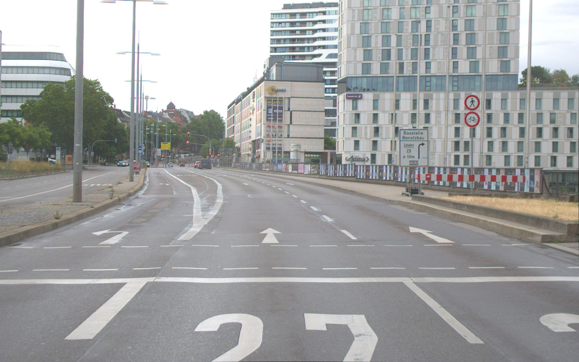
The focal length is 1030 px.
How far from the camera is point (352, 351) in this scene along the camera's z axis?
8.51 metres

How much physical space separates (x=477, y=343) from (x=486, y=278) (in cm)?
510

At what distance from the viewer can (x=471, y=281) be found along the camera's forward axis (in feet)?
43.4

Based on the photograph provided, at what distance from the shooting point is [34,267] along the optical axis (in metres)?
15.3

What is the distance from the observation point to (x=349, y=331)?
928 cm

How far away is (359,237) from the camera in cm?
2070

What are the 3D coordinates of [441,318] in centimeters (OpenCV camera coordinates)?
(152, 137, 1015)

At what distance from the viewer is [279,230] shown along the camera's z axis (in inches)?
911

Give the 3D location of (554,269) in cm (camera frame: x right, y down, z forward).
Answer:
(379, 129, 1465)

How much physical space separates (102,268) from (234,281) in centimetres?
259

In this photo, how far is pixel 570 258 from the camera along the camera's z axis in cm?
1617

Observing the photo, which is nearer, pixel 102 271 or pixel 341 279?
pixel 341 279

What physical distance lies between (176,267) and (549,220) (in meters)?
9.11

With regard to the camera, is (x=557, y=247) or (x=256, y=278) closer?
(x=256, y=278)

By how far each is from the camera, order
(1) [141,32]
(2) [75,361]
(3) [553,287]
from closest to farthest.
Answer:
(2) [75,361] < (3) [553,287] < (1) [141,32]

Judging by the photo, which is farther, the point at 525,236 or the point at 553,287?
the point at 525,236

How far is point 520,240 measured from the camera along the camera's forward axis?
20077 millimetres

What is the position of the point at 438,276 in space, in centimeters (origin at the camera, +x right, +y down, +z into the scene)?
(200, 131, 1374)

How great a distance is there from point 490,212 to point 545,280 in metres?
13.0

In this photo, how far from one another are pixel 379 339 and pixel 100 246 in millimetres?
10623

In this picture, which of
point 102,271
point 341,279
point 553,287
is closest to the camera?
point 553,287

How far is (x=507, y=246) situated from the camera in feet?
60.8

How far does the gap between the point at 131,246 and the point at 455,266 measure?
20.5 ft
